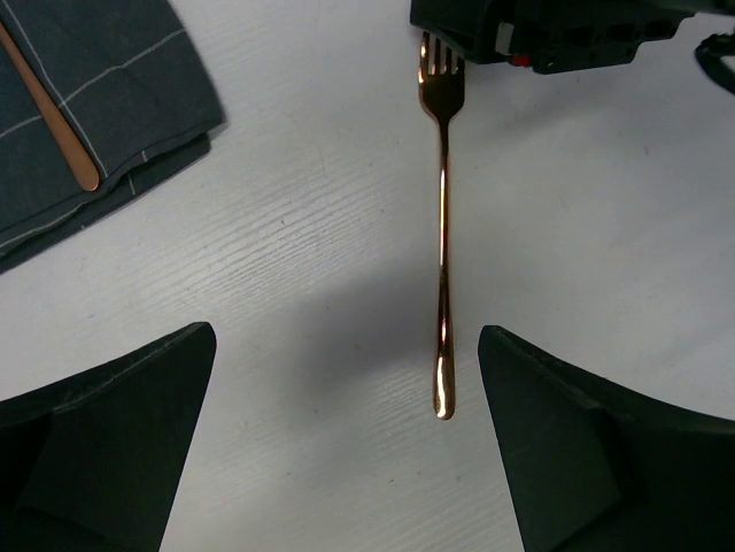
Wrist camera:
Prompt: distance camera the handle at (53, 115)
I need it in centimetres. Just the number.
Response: 21.5

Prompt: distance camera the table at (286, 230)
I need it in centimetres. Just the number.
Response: 22.8

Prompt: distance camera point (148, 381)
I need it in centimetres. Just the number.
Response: 10.5

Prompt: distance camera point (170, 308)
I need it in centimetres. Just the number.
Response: 22.8

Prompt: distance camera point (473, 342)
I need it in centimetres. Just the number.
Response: 23.3

